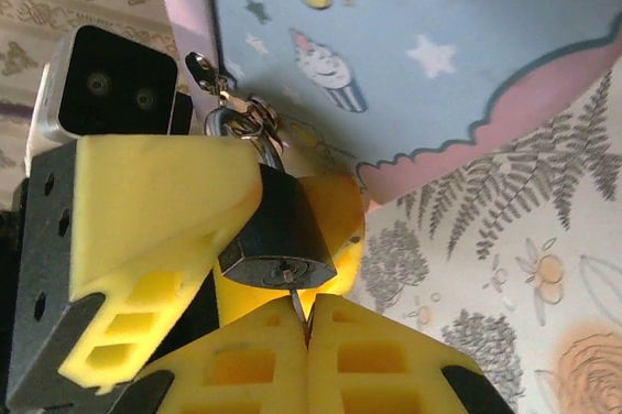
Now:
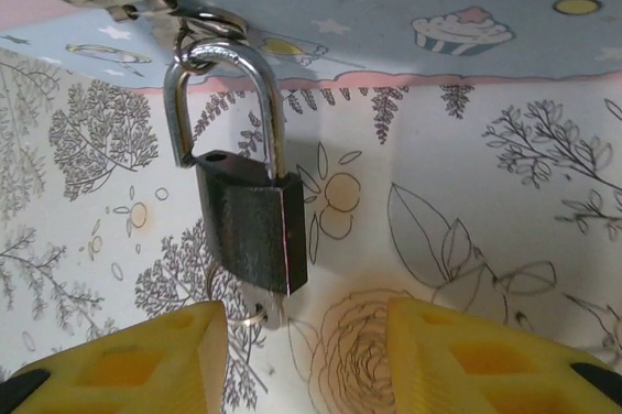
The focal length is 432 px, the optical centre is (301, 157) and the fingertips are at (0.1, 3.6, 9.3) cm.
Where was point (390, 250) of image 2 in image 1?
[592, 305]
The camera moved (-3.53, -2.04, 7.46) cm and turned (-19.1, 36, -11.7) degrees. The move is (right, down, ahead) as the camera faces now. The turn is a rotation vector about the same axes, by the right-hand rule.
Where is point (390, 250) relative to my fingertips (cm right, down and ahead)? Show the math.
Match in image 1: (592, 305)
Lens distortion: small
Corrected for the turn = (592, 305) rotated by (19.1, -36, 11.7) degrees = (265, 161)
Disparity in x = 265 - 390 = -125 px
Pixels from centre = 265 - 301 = -36 px
Depth = (focal length * move right - pixels from centre * move ahead) / disparity = (432 * (-3.53) - (-36) * 7.46) / (-125) = (-1524.96 - (-268.56)) / (-125) = -1256.4 / (-125) = 10.1 cm
Right of the camera = (x - centre x) * depth / focal length = (390 - 301) * 10.1 / 432 = 2.1 cm
Down from the camera = (y - centre y) * depth / focal length = (250 - 157) * 10.1 / 432 = 2.2 cm
Offset = (right, down, depth) - fingertips = (2.1, 2.2, 10.1) - (0.1, 3.6, 9.3) = (2.0, -1.4, 0.8) cm
Between the fingers? maybe
